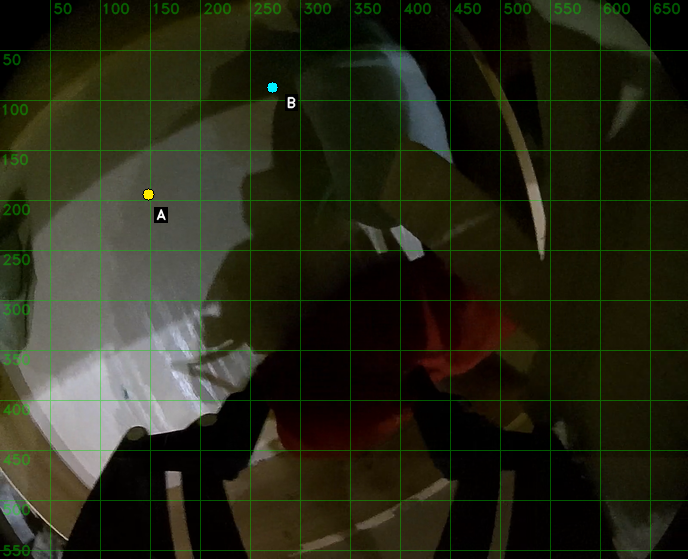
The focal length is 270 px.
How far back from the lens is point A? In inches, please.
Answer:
3.8 inches
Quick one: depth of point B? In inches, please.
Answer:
4.0 inches
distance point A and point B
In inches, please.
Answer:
3.2 inches
